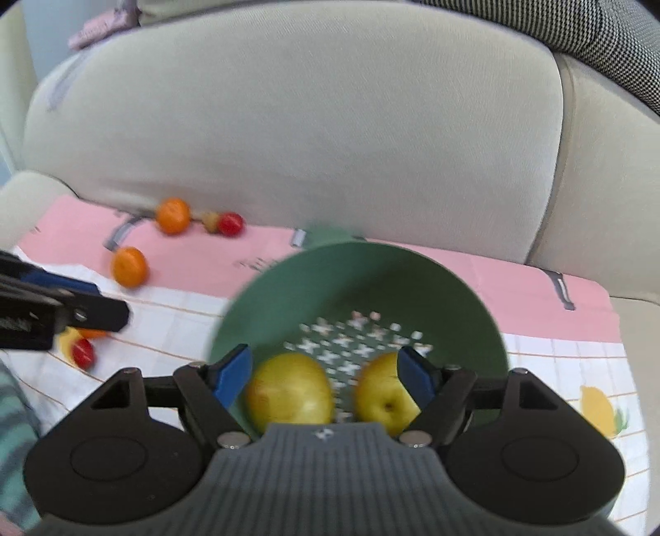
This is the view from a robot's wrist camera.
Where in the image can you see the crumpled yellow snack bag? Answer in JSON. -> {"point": null}
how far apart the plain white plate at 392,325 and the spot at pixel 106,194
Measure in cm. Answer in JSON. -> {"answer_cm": null}
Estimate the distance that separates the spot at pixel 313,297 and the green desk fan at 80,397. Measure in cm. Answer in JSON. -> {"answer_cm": null}
